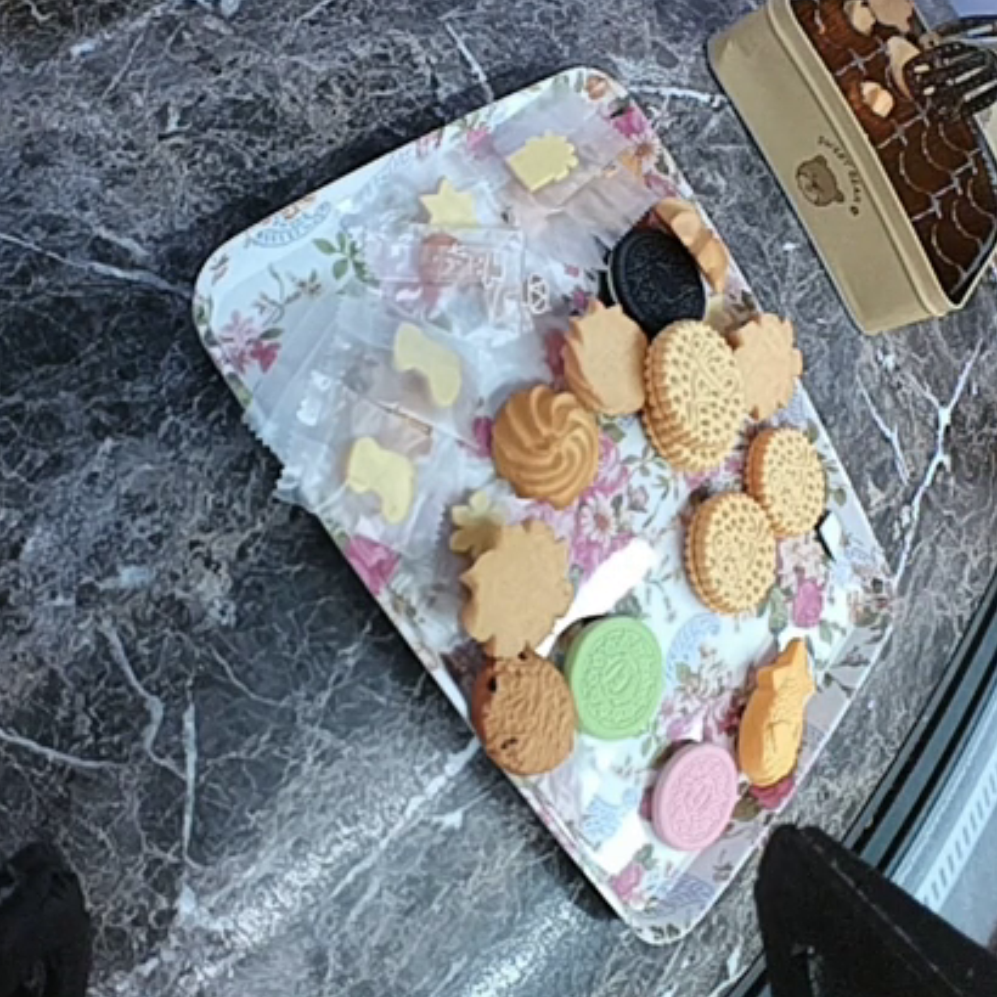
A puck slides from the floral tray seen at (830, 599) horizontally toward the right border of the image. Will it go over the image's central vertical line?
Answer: No
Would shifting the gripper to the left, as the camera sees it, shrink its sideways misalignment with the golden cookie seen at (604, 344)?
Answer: No
